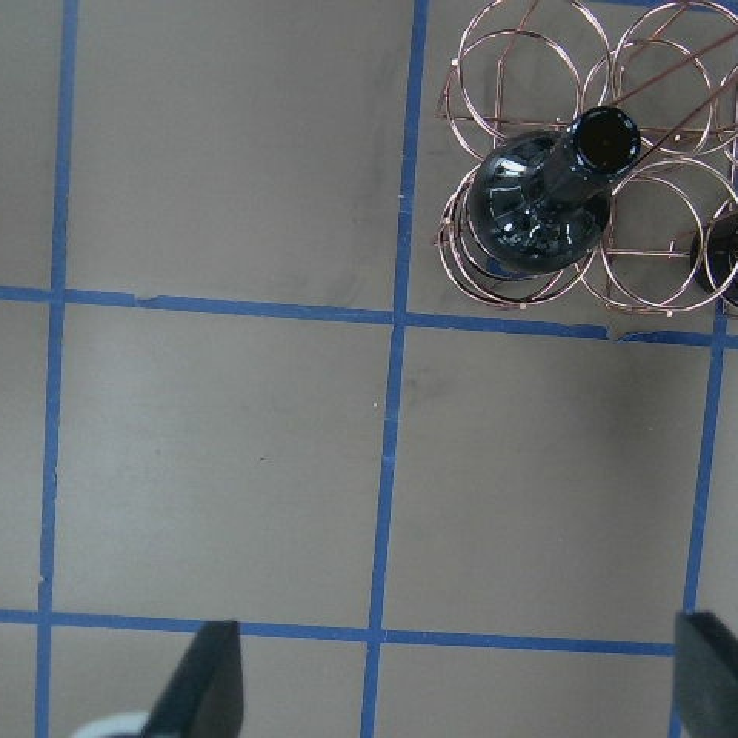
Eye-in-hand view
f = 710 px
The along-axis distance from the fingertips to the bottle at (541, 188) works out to 0.177 metres.
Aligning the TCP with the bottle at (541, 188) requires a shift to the right.
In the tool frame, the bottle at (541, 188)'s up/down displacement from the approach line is 0.126 metres up.
